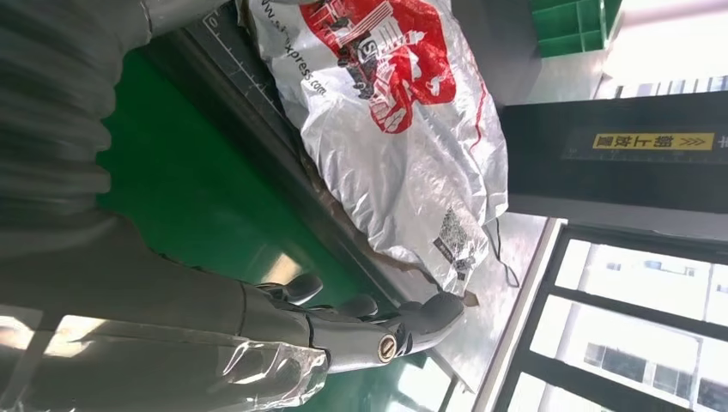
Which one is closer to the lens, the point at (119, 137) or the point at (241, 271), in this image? the point at (119, 137)
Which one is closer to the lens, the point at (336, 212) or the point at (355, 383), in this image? the point at (336, 212)
